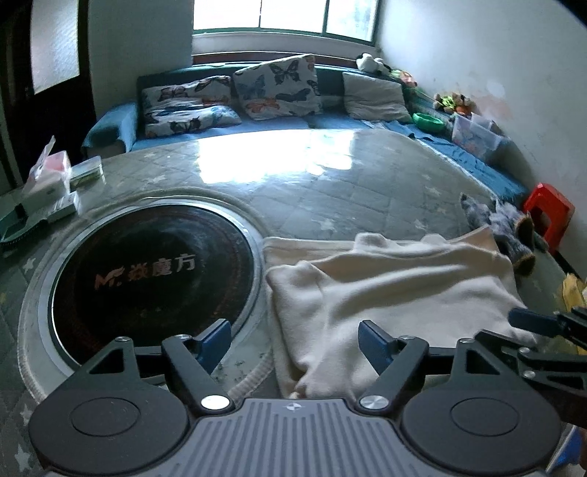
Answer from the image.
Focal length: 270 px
what is distance of point (x=341, y=257) to the camera
Use inches. Digits only.
9.4
Relative to the camera, is point (x=173, y=110) nearer than point (x=232, y=388)? (yes/no)
no
Estimate the distance between the camera and point (x=103, y=210). Use inches. Digits only.
12.1
the depth at point (x=177, y=297), in inches? Digits only.
9.0
Looking at this photo, is point (x=433, y=210) or point (x=185, y=49) farther from where the picture was taken?
point (x=185, y=49)
distance from point (x=185, y=49) to point (x=173, y=110), in inches? Digits only.
23.1
